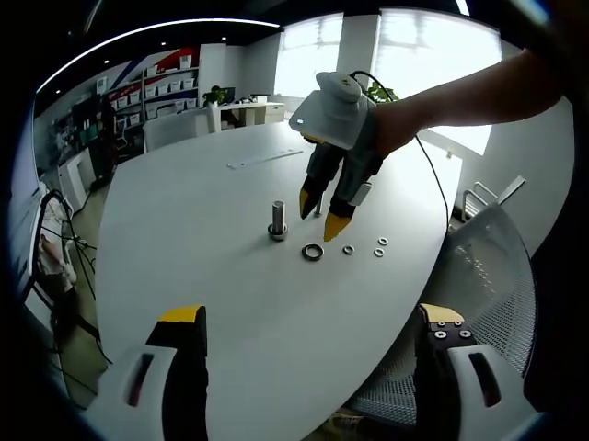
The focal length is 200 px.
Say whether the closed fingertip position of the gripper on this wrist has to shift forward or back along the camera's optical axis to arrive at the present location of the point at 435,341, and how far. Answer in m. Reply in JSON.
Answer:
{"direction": "back", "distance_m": 0.055}

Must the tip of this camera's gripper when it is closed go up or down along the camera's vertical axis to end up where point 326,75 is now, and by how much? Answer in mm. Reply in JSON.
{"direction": "up", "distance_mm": 191}

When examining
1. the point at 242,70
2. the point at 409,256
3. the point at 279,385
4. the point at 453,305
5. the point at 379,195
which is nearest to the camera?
the point at 279,385

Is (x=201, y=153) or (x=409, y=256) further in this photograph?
(x=201, y=153)

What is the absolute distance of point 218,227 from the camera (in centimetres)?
34.1

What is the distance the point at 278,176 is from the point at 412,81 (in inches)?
104.80

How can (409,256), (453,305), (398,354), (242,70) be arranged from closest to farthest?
(398,354), (453,305), (409,256), (242,70)

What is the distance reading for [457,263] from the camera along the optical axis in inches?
12.50

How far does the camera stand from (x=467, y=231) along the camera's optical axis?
0.33m

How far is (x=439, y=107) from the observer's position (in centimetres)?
16.5

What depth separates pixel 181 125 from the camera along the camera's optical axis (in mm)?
846

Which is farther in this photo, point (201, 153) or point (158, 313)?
point (201, 153)

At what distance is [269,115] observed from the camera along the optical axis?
10.547ft

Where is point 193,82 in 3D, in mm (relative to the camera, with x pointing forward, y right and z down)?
(3445, -2923, -3736)

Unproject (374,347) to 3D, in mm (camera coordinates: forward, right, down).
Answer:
(196, 86, 154)

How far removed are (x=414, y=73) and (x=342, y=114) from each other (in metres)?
2.83

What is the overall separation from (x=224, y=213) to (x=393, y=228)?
1.176 ft

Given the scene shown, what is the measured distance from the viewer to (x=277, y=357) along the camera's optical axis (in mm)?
181

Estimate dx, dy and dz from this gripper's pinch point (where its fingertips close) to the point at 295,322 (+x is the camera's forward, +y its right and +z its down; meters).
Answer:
(0.104, -0.015, 0.064)

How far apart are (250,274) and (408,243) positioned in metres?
0.30

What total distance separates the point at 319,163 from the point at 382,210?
257mm

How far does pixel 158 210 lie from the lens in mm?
362

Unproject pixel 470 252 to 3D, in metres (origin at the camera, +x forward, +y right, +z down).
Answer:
(0.348, 0.409, 0.069)

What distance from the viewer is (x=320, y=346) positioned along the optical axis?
196 mm

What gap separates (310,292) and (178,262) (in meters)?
0.22

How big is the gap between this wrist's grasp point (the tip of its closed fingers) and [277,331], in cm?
12.2

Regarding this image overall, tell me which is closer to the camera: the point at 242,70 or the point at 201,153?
the point at 201,153
